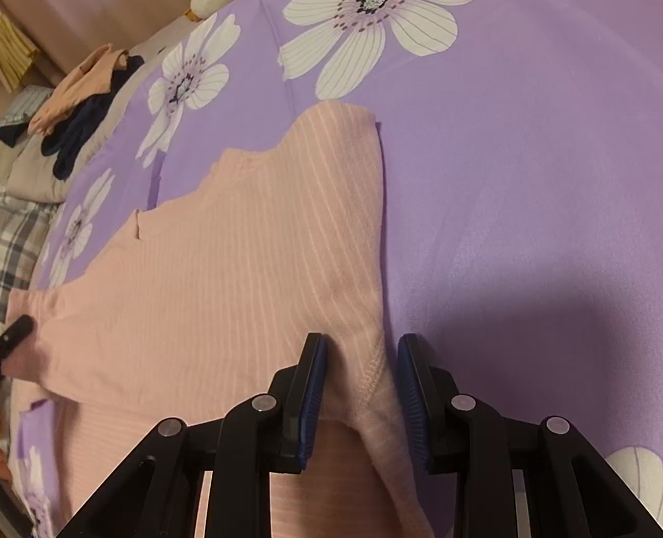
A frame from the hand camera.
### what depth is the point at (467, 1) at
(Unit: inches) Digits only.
6.7

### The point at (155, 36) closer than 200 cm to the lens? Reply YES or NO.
YES.

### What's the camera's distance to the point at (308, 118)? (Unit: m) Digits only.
0.157

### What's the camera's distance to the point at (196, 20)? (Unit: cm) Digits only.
61.9

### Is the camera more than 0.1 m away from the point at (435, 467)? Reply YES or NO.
NO.

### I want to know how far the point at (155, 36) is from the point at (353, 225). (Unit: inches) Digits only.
50.1

